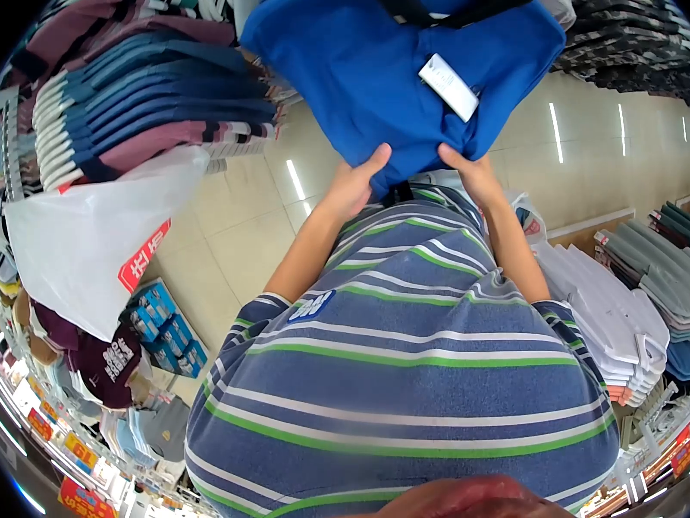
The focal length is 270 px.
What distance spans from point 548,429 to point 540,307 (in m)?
0.23

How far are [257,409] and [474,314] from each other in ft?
0.65

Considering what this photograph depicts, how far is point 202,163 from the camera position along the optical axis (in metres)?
0.43

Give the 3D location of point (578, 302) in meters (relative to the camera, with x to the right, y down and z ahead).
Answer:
(0.706, 0.130, 0.564)

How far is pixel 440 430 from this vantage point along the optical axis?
14.1 centimetres

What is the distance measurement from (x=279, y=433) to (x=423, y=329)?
0.14 meters

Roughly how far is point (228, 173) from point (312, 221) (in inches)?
49.53

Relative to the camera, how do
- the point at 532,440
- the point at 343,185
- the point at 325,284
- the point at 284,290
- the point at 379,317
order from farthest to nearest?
the point at 284,290, the point at 343,185, the point at 325,284, the point at 379,317, the point at 532,440

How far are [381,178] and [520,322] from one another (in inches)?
10.88

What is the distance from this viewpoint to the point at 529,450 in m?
0.11

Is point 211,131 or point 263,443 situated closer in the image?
point 263,443

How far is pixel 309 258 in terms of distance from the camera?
15.38 inches

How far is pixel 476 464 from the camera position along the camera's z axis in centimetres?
11.6

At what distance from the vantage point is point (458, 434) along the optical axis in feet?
0.45

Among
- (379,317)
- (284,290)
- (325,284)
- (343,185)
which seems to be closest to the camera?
(379,317)

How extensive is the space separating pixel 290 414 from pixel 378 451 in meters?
0.07

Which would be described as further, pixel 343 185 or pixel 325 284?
pixel 343 185

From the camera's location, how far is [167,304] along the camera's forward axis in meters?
1.73

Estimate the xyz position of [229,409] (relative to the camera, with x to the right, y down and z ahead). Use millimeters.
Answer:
(-98, 124, 180)

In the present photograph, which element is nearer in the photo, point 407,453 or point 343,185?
point 407,453

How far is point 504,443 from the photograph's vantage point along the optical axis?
122 mm

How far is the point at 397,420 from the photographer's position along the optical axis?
0.15 m

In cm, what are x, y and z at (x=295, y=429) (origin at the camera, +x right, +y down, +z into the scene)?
(-3.7, 11.9, 15.6)
